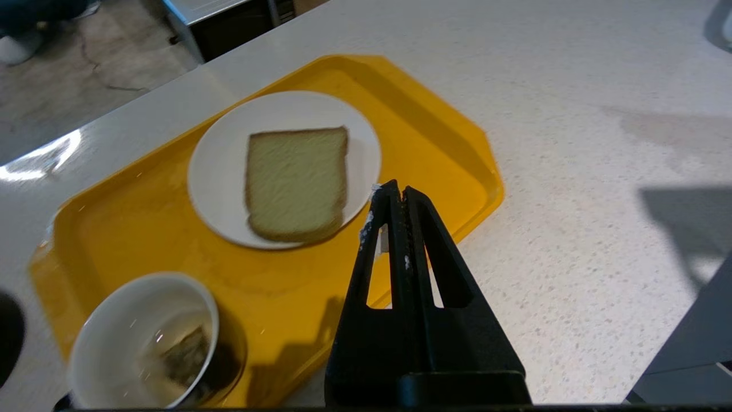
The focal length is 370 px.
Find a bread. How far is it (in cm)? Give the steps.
Position in the image: (295, 192)
Endpoints: (246, 183), (346, 185)
Size in the image = √((346 - 246)² + (185 - 183)²) = 100 px
Physical size ≈ 10.2 cm
Distance = focal length × physical size / size in the image = 370 × 10.2 / 100 = 37.7 cm
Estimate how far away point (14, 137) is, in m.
1.45
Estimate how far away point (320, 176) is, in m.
0.38
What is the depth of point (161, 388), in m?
0.27
